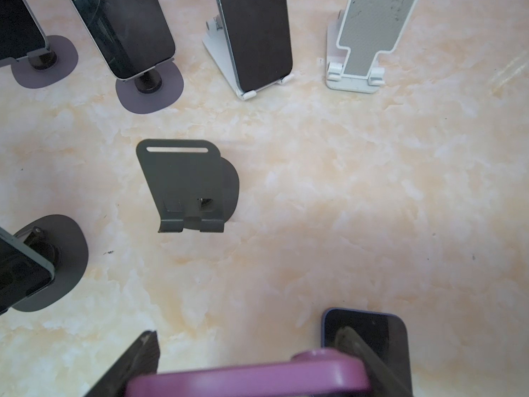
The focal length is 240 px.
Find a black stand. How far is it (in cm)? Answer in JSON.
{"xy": [193, 180], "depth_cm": 17.1}
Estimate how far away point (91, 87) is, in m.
0.302
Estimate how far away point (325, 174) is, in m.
0.262
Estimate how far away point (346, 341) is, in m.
0.086
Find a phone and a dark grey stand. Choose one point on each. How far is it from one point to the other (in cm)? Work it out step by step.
Phone: pixel (254, 16), depth ≈ 23.8 cm
Dark grey stand: pixel (38, 72), depth ≈ 30.9 cm
Difference in the image plane ≈ 27.9 cm
Depth difference = 30.9 - 23.8 = 7.1 cm
Total distance = √(difference in the image plane² + depth difference²) = √(27.9² + 7.1²) = 28.8 cm
